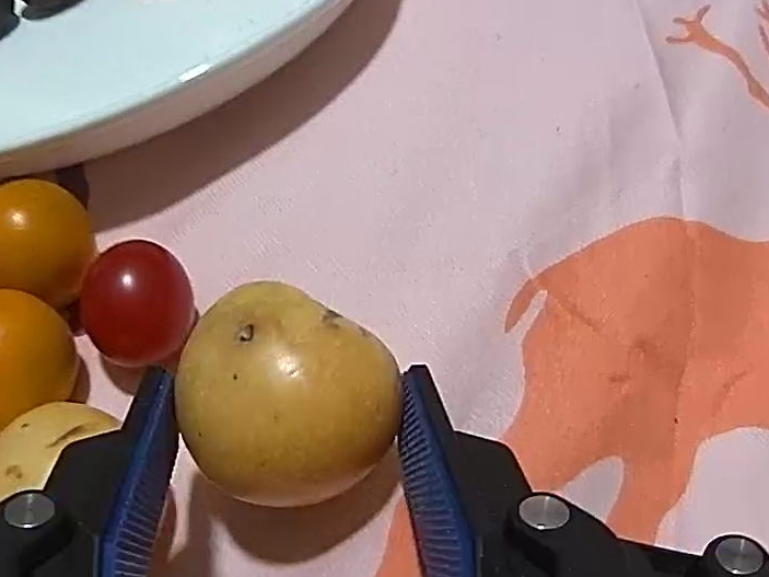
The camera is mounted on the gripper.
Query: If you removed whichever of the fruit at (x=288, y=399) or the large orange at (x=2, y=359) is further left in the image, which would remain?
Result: the fruit
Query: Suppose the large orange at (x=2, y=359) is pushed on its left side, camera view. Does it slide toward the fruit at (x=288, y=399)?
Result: yes
